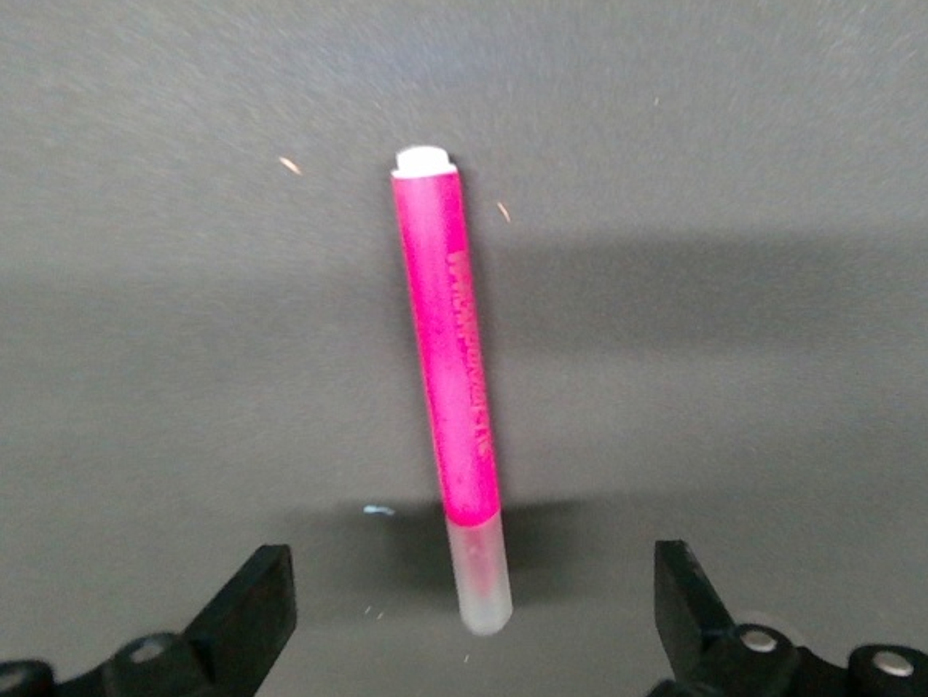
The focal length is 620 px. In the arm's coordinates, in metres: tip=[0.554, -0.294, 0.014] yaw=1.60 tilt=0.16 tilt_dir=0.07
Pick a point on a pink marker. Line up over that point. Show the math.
Pink marker: at (450, 399)
Going straight down, the gripper lands at: (479, 551)
Gap right in the image ≈ -0.006 m
Gap up in the image ≈ 0.048 m
Image right, in the arm's axes = (cos(yaw), sin(yaw)) = (cos(1.60), sin(1.60)) = (-0.029, 1.000)
Image up, in the arm's axes = (-sin(yaw), cos(yaw)) = (-1.000, -0.029)
Move = gap right × image right + gap up × image up = -0.006 × (-0.029, 1.000) + 0.048 × (-1.000, -0.029) = (-0.048, -0.007) m
Target = tip + move = (0.554, -0.294) + (-0.048, -0.007) = (0.506, -0.301) m
Length of the move = √((-0.048)² + (-0.007)²) = 0.049 m
Lined up before the move (within 0.02 m)? 0.049 ≥ 0.02, so no
